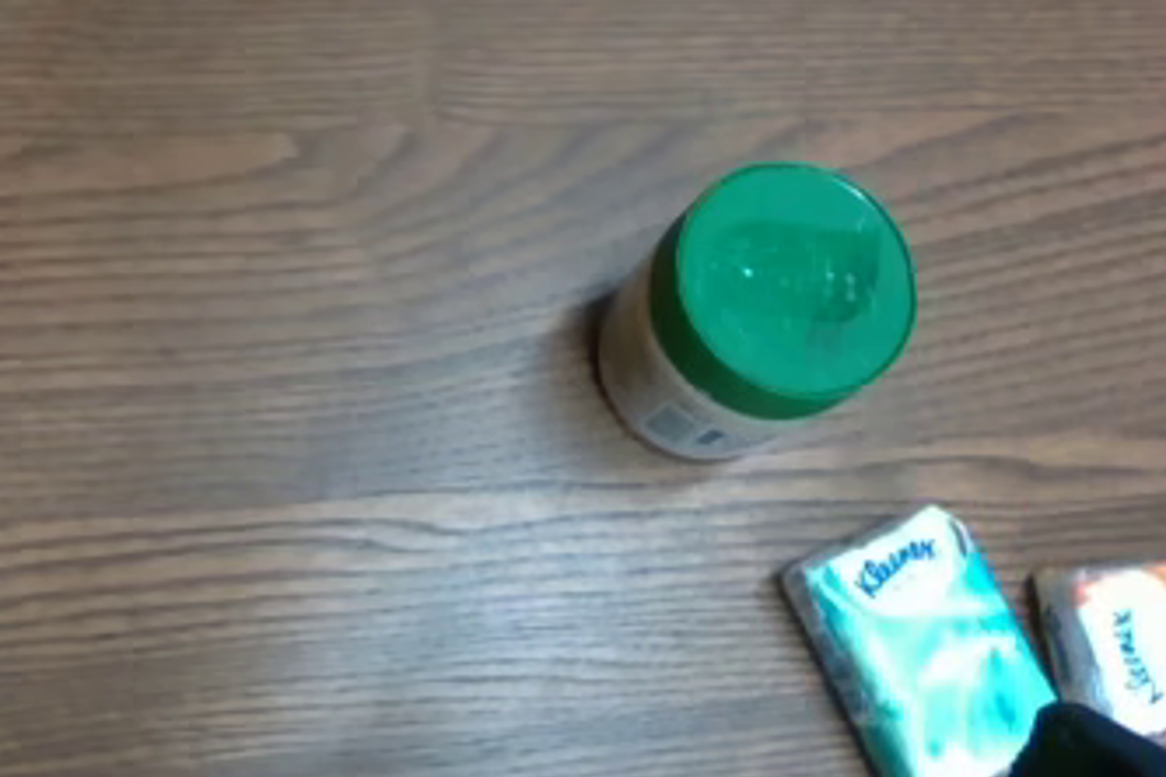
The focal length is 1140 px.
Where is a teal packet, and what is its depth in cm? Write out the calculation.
Pixel: (926, 652)
Edges: (840, 701), (1009, 617)
Span in the image = √((1009 - 840)² + (701 - 617)²) = 189 px
Real span ≈ 5.5 cm
Distance = focal length · real span / span in the image = 1140 · 5.5 / 189 = 33.2 cm
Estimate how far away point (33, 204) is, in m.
0.358
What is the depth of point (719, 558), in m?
0.354
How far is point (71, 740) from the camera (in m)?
0.316
